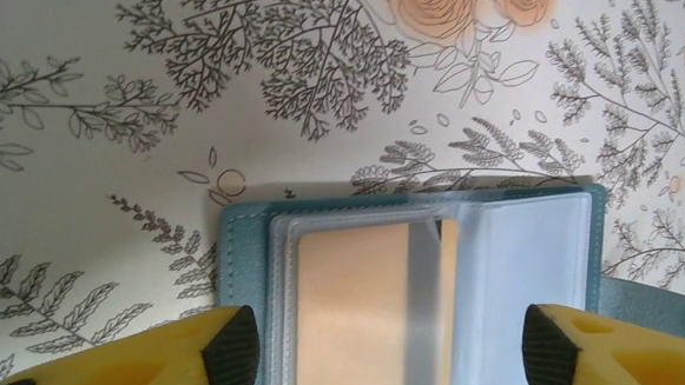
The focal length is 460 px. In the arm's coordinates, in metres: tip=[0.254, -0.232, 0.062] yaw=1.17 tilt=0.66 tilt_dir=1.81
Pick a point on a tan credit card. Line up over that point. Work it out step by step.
Tan credit card: pixel (355, 336)
Going straight down, the gripper lands at: (317, 276)
Gap right in the image: about 0.012 m
Gap up in the image: about -0.021 m
Image right, in the arm's axes = (cos(yaw), sin(yaw)) = (cos(1.17), sin(1.17)) = (0.390, 0.921)
Image up, in the arm's axes = (-sin(yaw), cos(yaw)) = (-0.921, 0.390)
Move = gap right * image right + gap up * image up = 0.012 * (0.390, 0.921) + (-0.021) * (-0.921, 0.390) = (0.024, 0.003) m
New position = tip + move = (0.254, -0.232) + (0.024, 0.003) = (0.278, -0.229) m
Length of the move = sqrt(0.024^2 + 0.003^2) = 0.024 m
Lined up to begin with (within 0.02 m)? 0.024 >= 0.02, so no
